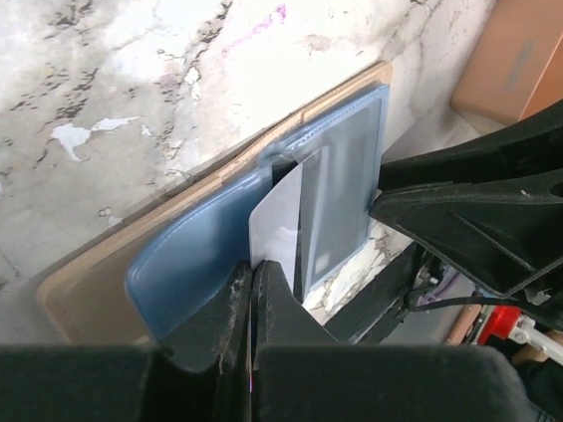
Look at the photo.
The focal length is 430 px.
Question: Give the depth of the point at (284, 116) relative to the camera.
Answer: approx. 152 mm

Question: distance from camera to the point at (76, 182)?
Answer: approx. 102 mm

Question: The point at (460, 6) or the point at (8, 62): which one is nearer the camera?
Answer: the point at (8, 62)

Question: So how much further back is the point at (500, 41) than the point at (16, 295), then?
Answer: approx. 155 mm

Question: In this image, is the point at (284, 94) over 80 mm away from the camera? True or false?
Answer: true

